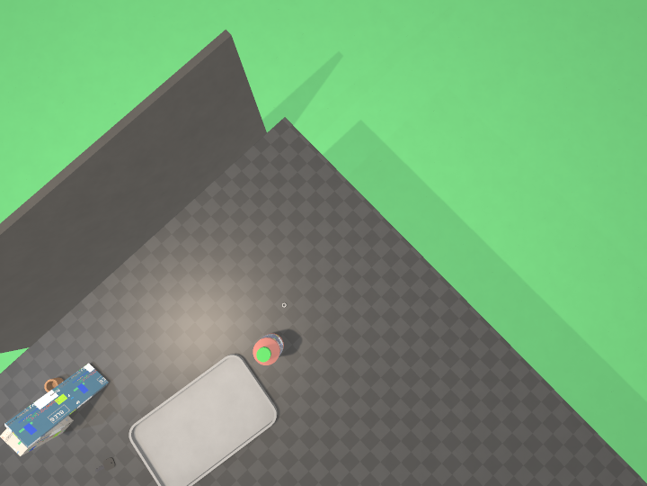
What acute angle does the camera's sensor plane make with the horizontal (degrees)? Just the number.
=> 7
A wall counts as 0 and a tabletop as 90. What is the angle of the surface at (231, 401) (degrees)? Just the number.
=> 90
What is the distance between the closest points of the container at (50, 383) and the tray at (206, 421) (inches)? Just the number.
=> 8
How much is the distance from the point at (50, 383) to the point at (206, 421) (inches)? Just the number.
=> 15
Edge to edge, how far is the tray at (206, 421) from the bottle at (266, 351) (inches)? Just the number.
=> 2
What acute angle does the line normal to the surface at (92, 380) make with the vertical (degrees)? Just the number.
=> 48
